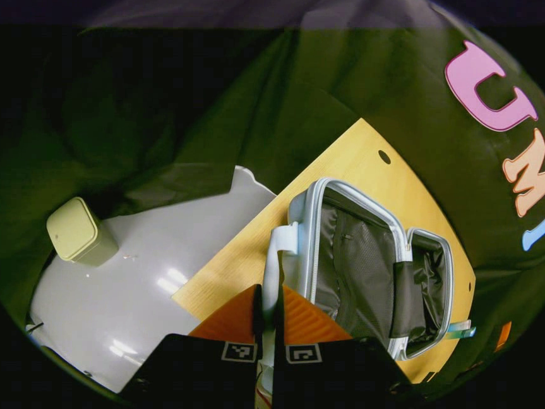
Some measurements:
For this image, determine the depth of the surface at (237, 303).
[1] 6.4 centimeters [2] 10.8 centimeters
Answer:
2
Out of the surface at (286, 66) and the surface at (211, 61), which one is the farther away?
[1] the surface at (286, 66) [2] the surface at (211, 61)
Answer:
1
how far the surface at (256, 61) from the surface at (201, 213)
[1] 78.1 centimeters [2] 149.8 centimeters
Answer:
1
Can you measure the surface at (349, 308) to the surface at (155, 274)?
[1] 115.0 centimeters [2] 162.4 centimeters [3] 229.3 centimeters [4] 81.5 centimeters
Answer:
4
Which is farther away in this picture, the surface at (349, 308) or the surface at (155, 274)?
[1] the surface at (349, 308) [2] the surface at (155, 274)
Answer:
2
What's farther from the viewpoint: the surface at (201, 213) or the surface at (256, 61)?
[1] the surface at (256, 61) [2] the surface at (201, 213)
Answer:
2
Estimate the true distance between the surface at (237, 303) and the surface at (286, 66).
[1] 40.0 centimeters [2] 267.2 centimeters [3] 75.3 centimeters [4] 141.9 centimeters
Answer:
3
